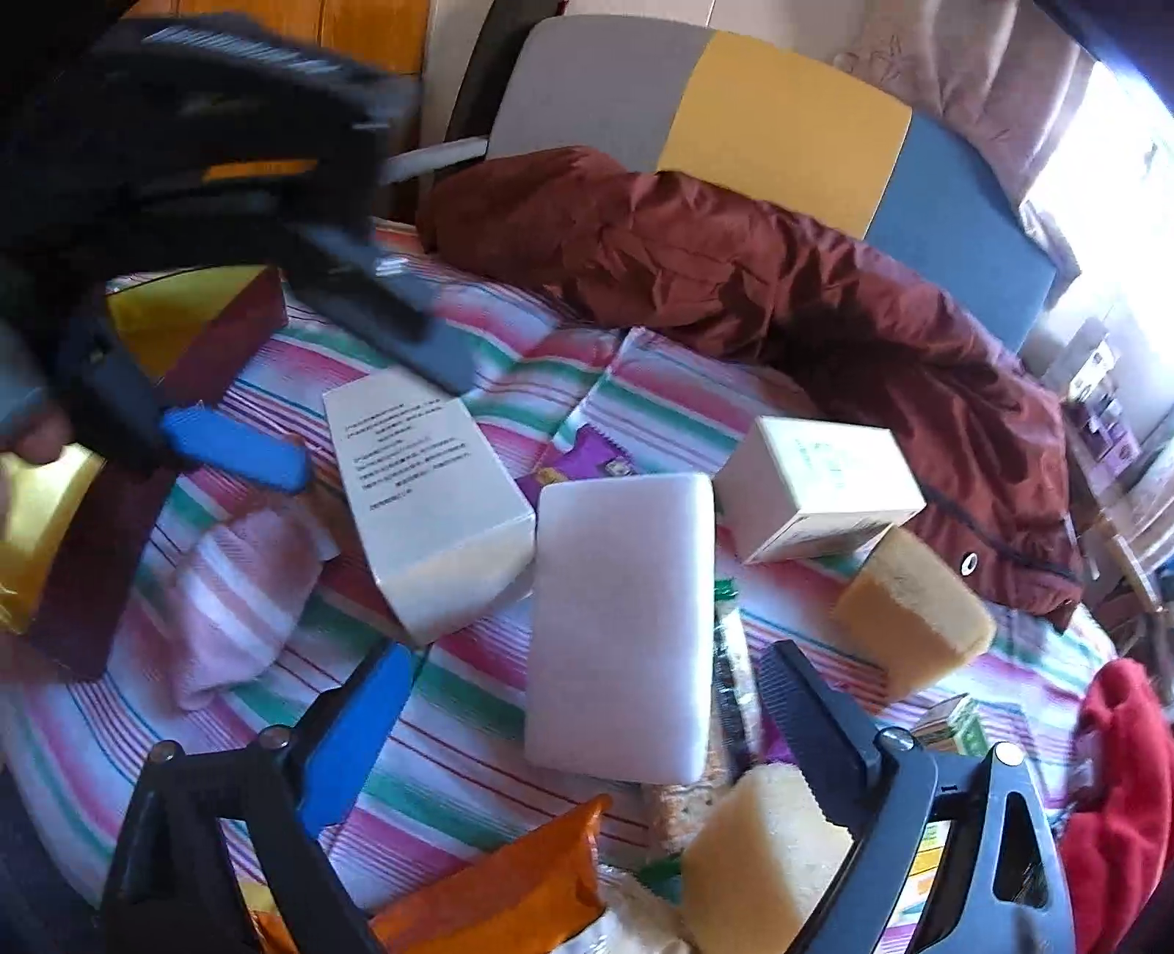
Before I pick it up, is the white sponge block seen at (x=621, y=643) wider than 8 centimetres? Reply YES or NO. NO
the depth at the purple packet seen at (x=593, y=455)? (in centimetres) about 18.8 centimetres
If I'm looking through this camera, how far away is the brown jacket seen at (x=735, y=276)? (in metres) about 0.235 metres
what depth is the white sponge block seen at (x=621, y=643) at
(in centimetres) about 13.0 centimetres
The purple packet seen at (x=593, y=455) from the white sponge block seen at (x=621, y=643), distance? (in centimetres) about 8.6 centimetres
